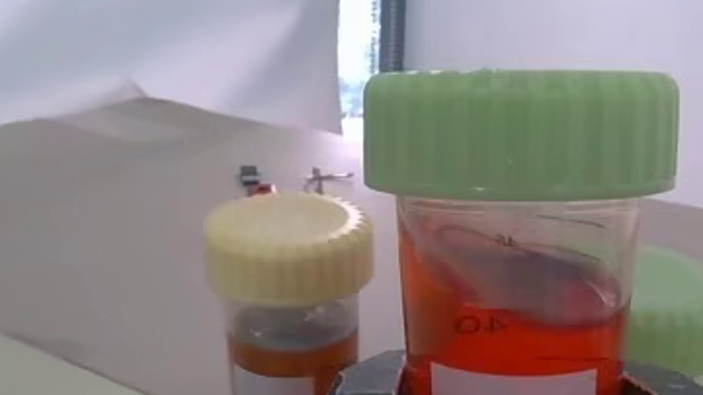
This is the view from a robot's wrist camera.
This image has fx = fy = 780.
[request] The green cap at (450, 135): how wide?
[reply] 12mm
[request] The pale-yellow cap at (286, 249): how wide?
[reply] 31mm
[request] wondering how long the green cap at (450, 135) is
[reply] 31mm
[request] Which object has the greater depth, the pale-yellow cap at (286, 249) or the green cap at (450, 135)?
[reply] the pale-yellow cap
